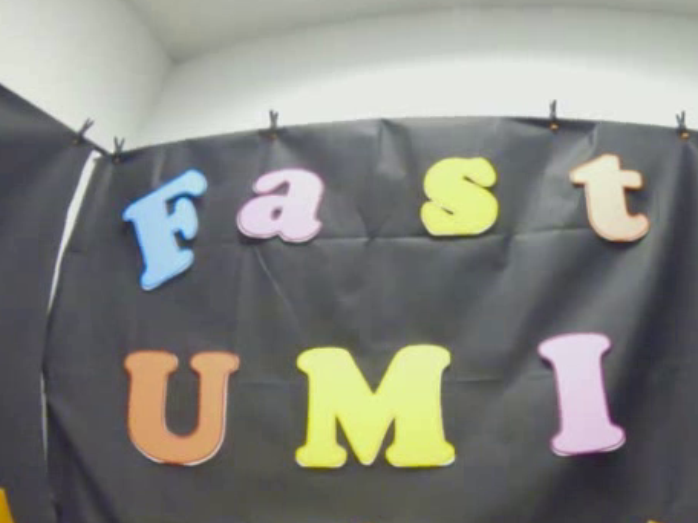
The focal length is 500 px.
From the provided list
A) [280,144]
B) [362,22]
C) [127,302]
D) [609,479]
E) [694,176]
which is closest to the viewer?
[609,479]

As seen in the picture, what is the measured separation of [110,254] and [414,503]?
4.186 feet

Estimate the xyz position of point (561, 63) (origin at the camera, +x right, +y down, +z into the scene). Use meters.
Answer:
(1.073, -1.333, 2.427)

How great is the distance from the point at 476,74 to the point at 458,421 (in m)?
2.220

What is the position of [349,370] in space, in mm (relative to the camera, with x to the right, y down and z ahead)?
(-4, 294, 1171)

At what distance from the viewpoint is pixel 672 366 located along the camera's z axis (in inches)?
37.02

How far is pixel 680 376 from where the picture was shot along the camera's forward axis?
91.8 cm

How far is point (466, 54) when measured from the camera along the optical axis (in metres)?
2.654

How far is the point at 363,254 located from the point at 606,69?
206.2 cm

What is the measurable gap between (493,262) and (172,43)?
3650 mm

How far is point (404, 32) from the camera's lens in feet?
9.678

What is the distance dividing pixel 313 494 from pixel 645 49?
308.1 centimetres

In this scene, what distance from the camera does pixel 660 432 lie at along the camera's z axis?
34.51 inches

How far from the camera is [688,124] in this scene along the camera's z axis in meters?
1.320

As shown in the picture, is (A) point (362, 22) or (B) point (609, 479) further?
(A) point (362, 22)

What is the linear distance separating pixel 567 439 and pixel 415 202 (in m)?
0.824

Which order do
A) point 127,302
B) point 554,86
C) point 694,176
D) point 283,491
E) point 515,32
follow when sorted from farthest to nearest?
point 515,32
point 554,86
point 127,302
point 694,176
point 283,491

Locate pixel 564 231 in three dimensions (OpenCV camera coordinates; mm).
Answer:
(556, -101, 1215)

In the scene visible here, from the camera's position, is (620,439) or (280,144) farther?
(280,144)

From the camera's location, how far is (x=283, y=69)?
3075mm

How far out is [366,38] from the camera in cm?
301.9

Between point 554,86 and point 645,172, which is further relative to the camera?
point 554,86

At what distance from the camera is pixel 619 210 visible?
1200mm
